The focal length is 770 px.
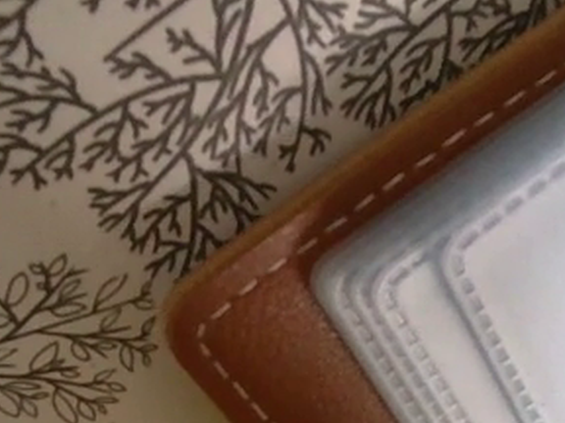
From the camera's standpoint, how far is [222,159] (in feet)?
0.21

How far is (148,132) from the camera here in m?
0.06

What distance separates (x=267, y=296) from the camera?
0.07 meters

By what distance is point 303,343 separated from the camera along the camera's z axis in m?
0.07

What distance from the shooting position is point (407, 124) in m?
0.07

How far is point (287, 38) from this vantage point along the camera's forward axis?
2.48 inches

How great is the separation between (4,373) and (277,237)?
2.7 cm

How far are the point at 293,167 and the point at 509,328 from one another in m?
0.03

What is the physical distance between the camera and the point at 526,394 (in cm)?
7.4

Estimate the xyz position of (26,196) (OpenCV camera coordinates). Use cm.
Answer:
(-2.1, -0.1, 6.2)

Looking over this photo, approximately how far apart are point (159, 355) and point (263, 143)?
0.073 feet

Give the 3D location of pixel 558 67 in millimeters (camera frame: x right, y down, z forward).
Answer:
(23, -12, 68)

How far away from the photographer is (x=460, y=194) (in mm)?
67

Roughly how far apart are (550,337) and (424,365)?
1.2cm

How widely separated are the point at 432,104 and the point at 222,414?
3.6cm

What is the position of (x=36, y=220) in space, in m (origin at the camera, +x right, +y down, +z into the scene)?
(-0.020, 0.001, 0.063)

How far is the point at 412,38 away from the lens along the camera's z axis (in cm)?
6.6
